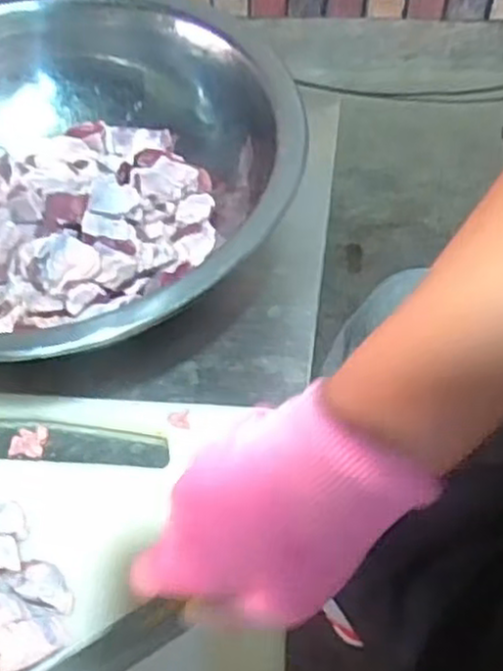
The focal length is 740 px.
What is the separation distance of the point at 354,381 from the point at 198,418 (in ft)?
0.596

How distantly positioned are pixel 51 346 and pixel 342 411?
183 millimetres

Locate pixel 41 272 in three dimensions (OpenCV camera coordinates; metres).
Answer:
(-0.135, -0.038, 0.471)

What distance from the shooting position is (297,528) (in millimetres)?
263

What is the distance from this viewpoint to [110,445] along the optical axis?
44.8 cm

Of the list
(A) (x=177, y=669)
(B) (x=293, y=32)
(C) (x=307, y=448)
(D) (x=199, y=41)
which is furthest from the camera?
(B) (x=293, y=32)

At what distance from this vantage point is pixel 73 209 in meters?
0.505

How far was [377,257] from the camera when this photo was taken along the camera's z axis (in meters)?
1.107

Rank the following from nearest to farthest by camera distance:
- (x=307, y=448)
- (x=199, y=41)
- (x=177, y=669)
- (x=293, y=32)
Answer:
(x=307, y=448) < (x=177, y=669) < (x=199, y=41) < (x=293, y=32)

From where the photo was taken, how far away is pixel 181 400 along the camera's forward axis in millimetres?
466

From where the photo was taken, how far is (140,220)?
1.684ft

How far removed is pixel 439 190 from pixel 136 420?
0.844 meters

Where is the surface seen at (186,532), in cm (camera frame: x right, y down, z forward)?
(-2.5, 7.6, 27.2)

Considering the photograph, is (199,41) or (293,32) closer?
(199,41)

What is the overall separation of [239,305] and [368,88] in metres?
0.888

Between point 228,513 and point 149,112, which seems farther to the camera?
point 149,112

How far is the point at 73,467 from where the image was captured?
0.423 m

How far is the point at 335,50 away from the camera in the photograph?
130.6cm

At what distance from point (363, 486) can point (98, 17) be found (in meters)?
0.456

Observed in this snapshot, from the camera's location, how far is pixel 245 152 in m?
0.581

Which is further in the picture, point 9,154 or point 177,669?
point 9,154

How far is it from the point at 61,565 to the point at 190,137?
353 millimetres

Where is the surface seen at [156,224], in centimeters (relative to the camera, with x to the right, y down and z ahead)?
(-6.7, -7.2, 51.8)
